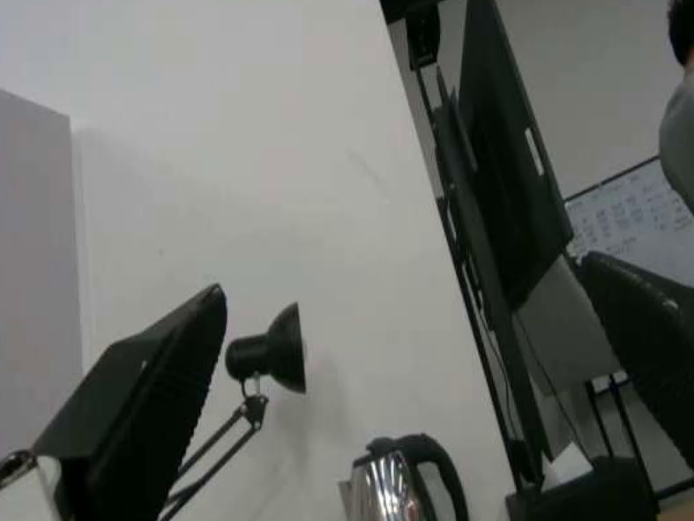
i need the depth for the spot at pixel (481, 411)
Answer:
32.8 inches.
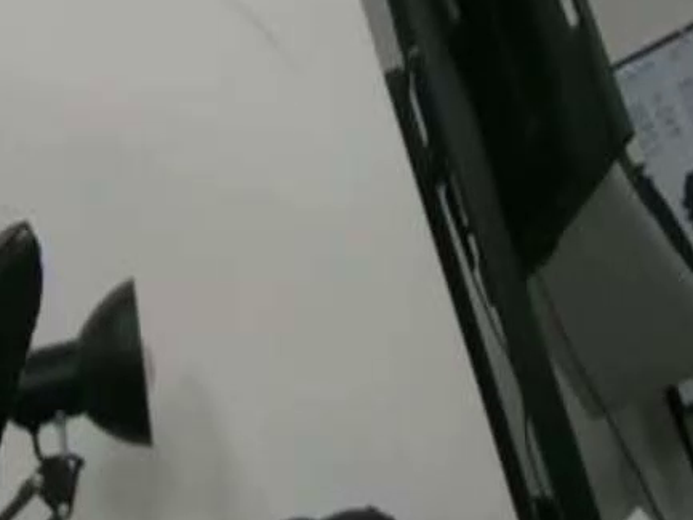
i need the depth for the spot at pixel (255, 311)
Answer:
35.7 inches.
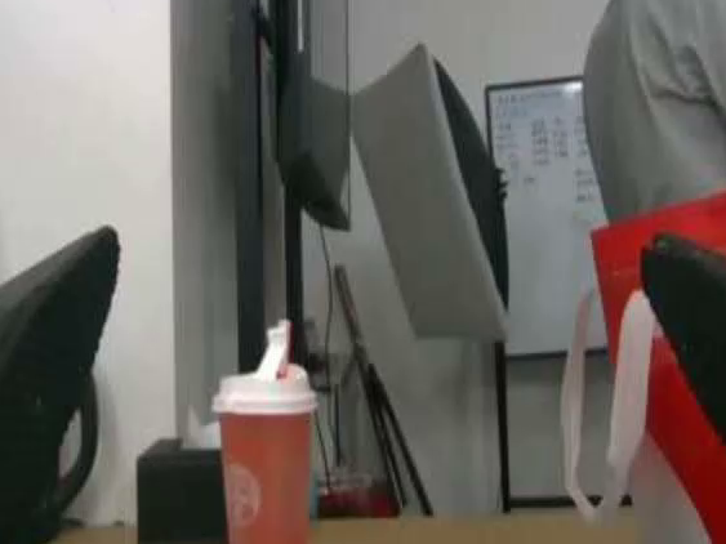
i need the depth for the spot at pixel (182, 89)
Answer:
39.0 inches.
